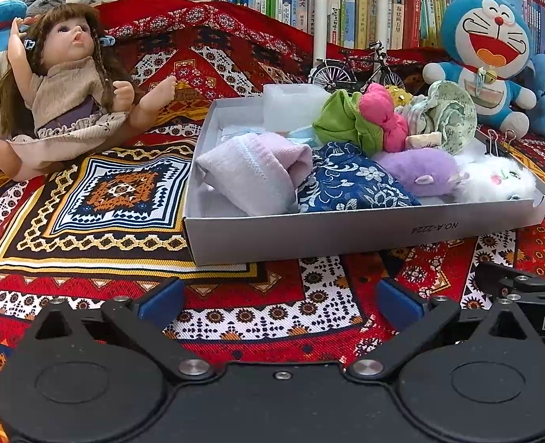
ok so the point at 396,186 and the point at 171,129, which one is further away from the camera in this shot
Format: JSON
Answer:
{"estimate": "point at 171,129"}
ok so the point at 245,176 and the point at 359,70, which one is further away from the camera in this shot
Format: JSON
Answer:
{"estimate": "point at 359,70"}
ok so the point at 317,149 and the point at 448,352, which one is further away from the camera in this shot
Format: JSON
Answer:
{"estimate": "point at 317,149"}
